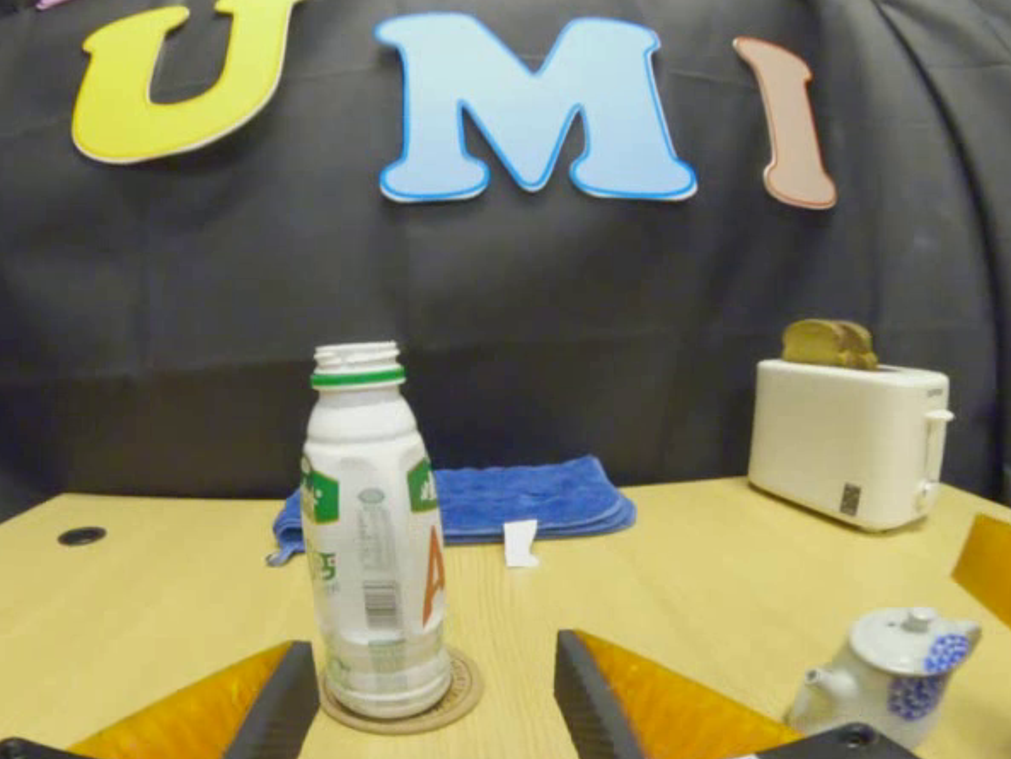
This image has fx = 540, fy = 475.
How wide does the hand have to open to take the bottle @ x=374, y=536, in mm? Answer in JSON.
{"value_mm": 57}
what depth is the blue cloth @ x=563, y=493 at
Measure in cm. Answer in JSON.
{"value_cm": 52.3}
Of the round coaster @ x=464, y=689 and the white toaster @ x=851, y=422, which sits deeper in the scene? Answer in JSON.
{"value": "white toaster"}
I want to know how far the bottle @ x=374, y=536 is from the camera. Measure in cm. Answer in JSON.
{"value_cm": 20.9}
